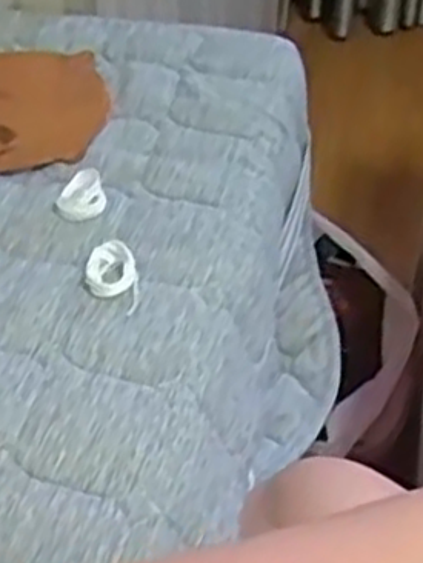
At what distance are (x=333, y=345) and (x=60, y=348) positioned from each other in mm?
355

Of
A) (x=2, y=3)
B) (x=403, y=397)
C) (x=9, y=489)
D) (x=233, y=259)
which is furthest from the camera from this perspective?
(x=403, y=397)

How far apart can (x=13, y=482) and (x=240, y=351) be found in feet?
0.490

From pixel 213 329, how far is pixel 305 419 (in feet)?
0.940

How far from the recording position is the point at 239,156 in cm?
58.8

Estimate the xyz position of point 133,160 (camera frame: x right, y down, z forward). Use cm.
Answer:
(-4.6, -7.1, 58.3)

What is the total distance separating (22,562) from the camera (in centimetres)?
41.3

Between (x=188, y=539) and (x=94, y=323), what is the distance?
11.9cm

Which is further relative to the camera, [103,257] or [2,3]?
[2,3]

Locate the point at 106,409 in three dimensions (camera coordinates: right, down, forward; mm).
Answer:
(-49, 60, 465)

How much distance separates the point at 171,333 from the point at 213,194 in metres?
0.100

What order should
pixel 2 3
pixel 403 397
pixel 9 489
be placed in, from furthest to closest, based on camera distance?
pixel 403 397 → pixel 2 3 → pixel 9 489

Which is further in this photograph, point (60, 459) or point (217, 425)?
point (217, 425)

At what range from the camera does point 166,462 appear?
453 mm

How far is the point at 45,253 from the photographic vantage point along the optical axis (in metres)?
0.536

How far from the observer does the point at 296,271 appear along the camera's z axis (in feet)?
2.562

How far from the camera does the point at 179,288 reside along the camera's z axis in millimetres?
519

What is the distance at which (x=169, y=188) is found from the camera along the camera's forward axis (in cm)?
57.1

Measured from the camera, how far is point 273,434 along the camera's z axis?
75.5 centimetres

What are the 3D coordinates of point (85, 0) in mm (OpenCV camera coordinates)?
(-90, -200, 702)

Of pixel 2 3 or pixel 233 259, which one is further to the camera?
pixel 2 3

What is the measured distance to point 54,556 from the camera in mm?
416

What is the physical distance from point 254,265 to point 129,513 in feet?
0.553
